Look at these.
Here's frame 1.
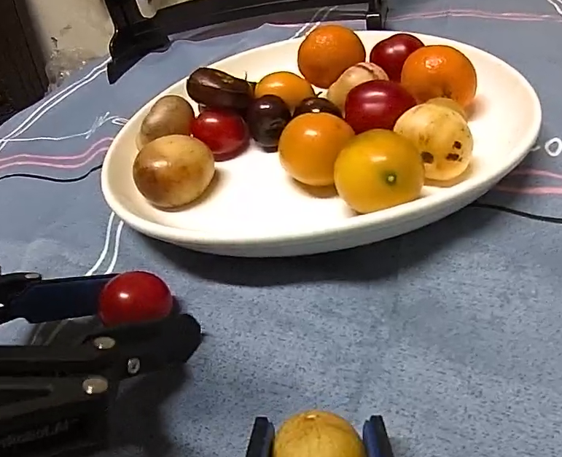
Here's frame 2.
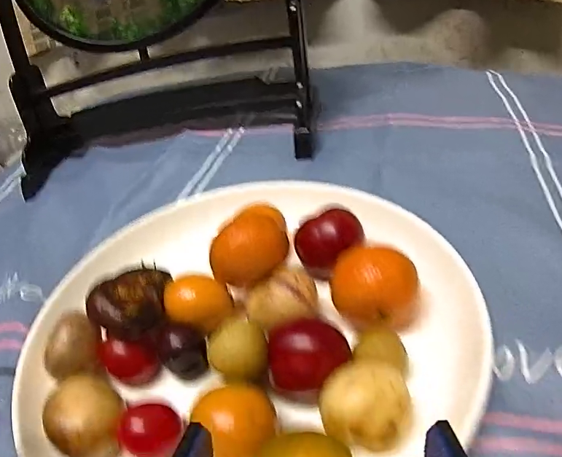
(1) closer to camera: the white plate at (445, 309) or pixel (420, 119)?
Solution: the white plate at (445, 309)
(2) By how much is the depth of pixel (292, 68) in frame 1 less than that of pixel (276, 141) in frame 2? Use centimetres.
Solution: 12.0 cm
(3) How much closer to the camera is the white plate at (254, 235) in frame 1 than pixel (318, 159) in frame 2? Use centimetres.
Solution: 25.2 cm
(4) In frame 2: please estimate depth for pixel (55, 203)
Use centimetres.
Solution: 42.9 cm
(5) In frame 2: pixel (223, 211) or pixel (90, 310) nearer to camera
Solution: pixel (90, 310)
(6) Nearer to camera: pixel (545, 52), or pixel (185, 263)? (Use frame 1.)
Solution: pixel (185, 263)
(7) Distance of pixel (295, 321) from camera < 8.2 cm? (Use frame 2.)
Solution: no
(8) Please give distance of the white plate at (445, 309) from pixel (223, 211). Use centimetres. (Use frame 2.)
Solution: 16.7 cm
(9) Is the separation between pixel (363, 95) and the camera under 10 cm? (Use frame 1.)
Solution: no
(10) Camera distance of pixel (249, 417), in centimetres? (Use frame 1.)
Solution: 14.3 cm
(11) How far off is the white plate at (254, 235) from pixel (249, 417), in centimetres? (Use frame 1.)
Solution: 6.5 cm
